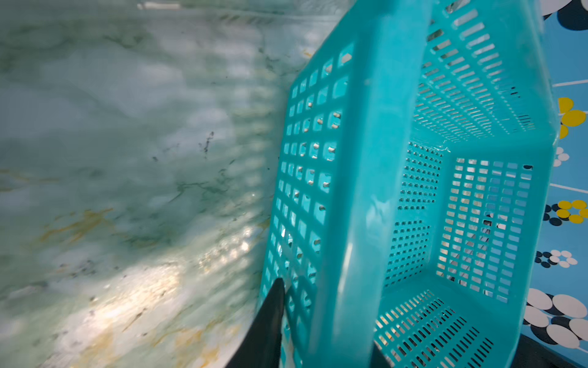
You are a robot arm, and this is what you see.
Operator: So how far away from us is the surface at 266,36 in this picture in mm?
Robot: 128
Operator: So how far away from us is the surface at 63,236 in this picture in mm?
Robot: 89
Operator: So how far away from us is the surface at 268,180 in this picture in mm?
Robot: 143
